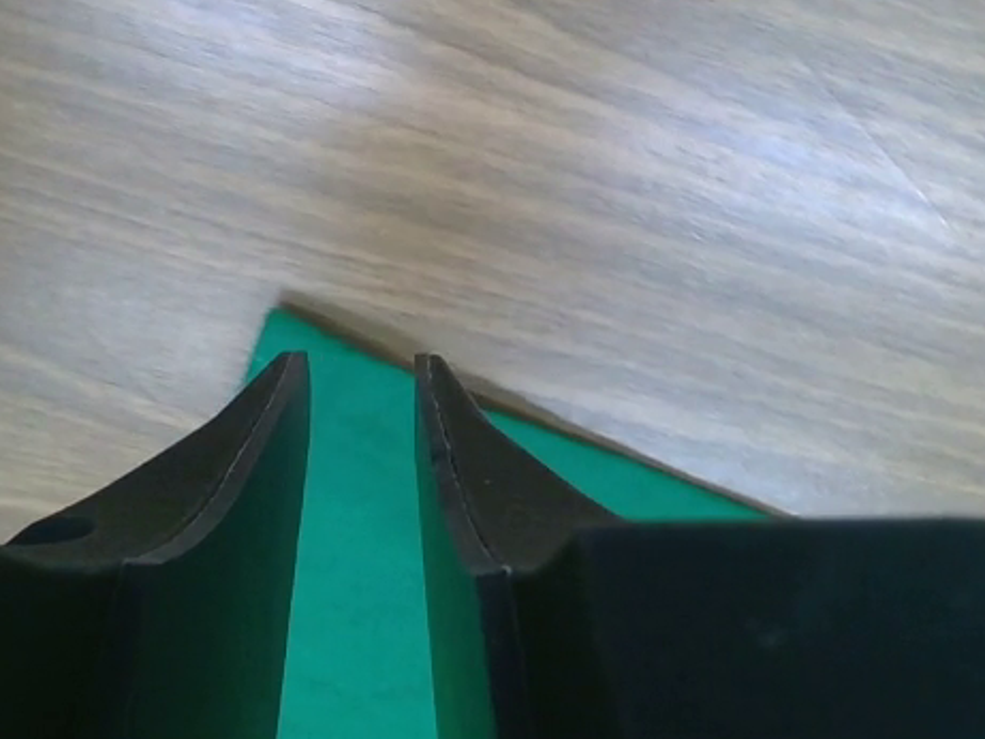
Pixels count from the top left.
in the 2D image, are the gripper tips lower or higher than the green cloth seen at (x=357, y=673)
The gripper tips are higher in the 2D image.
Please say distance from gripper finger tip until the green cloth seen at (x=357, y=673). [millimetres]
Looks like 115 mm.
